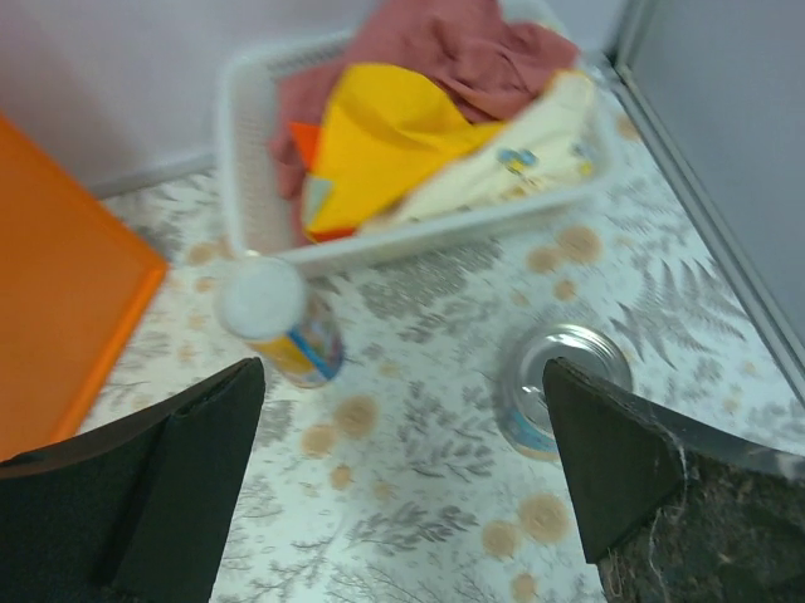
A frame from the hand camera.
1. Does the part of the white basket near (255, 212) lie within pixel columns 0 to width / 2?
Yes.
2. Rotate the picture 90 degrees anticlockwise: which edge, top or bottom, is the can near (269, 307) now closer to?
Bottom.
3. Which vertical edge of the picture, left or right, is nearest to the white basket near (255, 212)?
Left.
